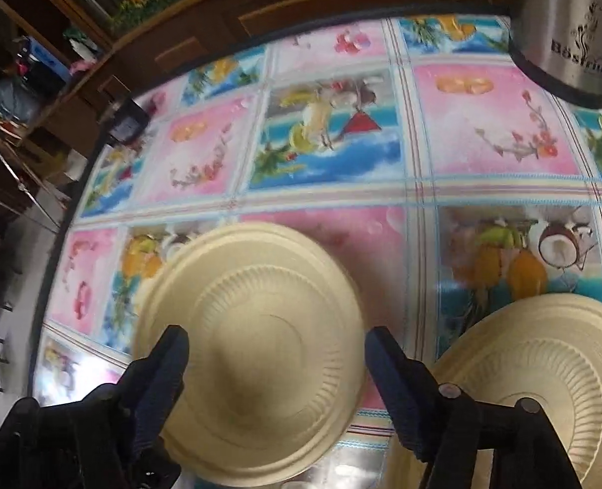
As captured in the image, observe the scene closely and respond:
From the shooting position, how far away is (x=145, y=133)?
363 millimetres

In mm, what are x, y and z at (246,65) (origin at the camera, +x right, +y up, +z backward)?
(-63, 220, -328)

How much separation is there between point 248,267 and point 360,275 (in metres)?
0.071

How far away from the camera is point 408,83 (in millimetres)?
232

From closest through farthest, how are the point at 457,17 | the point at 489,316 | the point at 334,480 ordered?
the point at 489,316
the point at 334,480
the point at 457,17

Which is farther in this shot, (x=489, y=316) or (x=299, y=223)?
(x=299, y=223)

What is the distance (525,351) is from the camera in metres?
0.116

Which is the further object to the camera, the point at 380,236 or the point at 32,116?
the point at 32,116

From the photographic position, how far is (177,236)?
0.836 ft

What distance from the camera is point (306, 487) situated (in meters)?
0.141

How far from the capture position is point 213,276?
192 mm

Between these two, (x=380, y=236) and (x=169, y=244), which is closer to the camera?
(x=380, y=236)

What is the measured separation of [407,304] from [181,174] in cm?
24.3

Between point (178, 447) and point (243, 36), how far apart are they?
116.4 cm

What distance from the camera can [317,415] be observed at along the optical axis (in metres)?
0.155

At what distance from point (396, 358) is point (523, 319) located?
0.067 meters

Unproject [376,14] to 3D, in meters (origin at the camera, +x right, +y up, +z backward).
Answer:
(0.099, 0.280, -0.289)

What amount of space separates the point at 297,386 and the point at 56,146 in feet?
7.159

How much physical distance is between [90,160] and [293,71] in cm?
36.7

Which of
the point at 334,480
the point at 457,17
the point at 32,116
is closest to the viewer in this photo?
the point at 334,480

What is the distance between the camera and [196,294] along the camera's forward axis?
0.193 metres

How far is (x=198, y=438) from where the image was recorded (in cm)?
14.6

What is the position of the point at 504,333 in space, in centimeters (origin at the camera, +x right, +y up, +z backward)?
(8.8, -3.7, -10.6)
